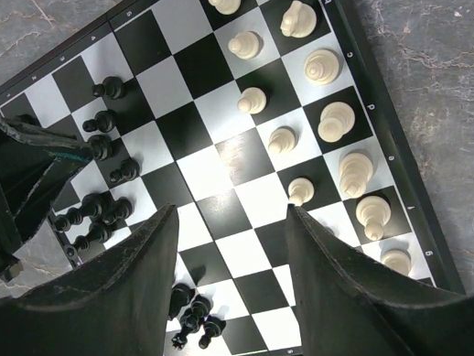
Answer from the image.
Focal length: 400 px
If the camera panned left, would the board @ <156, 43>'s distance from the centre of the view grow?

no

To drag the black pawn @ <110, 89> toward the centre of the photo, which way should it be pulled, right or left?

right

Pulling the board @ <156, 43> to centre it in the picture: is the leading edge its left or right side?

right

Which vertical line of a 3x3 composition grid lies farther from the black pawn @ <110, 89>: left or right?

right

